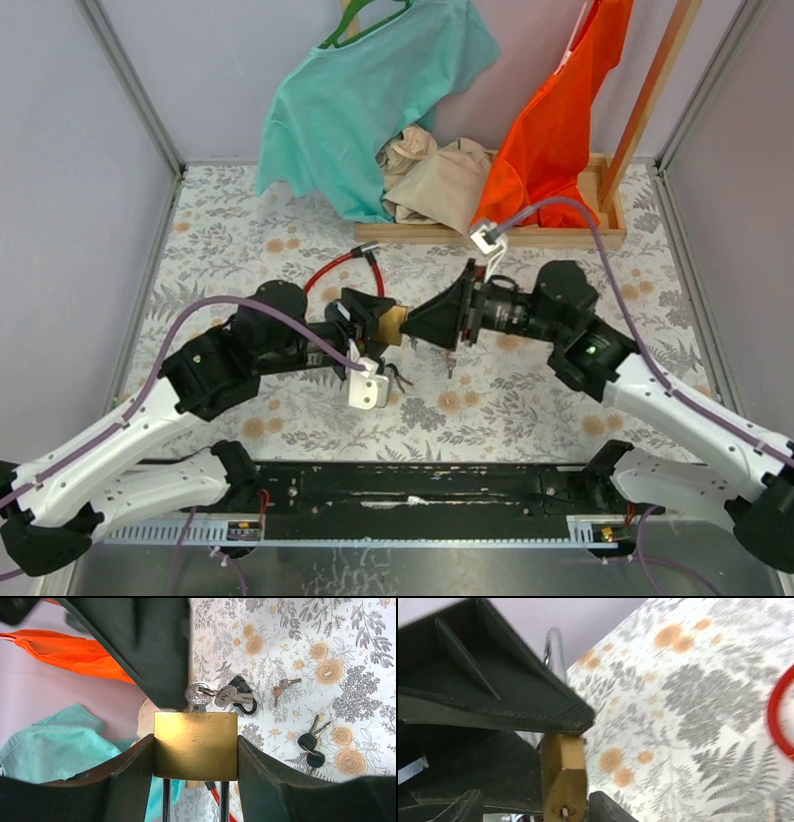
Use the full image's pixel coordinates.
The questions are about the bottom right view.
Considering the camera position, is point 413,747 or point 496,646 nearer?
point 496,646

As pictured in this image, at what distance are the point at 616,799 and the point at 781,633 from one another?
287mm

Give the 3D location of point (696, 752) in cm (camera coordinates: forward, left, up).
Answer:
(48.4, -11.9, -5.3)

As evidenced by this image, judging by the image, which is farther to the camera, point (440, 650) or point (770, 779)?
point (770, 779)

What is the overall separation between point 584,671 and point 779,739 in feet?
1.222

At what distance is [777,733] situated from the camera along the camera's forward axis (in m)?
0.430

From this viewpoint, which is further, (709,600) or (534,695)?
(709,600)

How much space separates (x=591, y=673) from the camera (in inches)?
27.42

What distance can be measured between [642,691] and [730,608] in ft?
0.541

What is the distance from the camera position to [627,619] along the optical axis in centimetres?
72.3

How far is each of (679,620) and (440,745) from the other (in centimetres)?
51.2

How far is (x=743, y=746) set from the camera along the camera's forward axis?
0.454m

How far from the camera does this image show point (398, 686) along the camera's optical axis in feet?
0.446

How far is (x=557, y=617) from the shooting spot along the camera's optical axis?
742 millimetres

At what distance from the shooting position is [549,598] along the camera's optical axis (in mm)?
717

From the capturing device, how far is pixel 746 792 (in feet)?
1.378

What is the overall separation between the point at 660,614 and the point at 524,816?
400mm

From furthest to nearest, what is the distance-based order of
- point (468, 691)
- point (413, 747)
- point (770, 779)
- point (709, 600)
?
1. point (709, 600)
2. point (770, 779)
3. point (413, 747)
4. point (468, 691)

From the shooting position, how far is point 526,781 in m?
0.196

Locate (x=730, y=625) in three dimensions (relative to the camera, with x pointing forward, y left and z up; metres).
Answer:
(0.571, -0.179, 0.114)

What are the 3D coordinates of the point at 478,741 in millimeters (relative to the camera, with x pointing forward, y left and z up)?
(214, 68, -18)

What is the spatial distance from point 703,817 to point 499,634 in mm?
341

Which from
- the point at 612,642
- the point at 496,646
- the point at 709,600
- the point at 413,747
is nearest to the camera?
the point at 496,646
